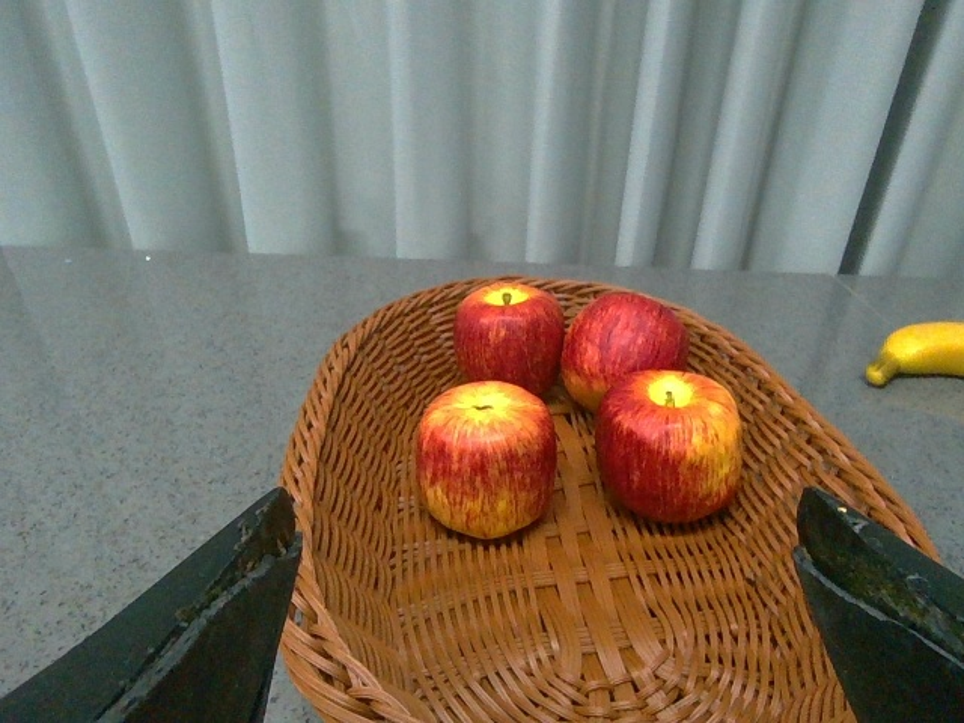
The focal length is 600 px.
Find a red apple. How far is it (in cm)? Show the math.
Pixel: (509, 324)
Edges: (453, 327), (562, 344)
Span in the image = √((562 - 453)² + (344 - 327)²) = 110 px
Physical span ≈ 6.4 cm
Depth = focal length · physical span / span in the image = 600 · 6.4 / 110 = 34.9 cm
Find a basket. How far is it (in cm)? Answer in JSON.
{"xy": [600, 613], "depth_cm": 24.8}
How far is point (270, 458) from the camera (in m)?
0.349
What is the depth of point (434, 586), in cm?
25.8
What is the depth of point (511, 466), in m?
0.252
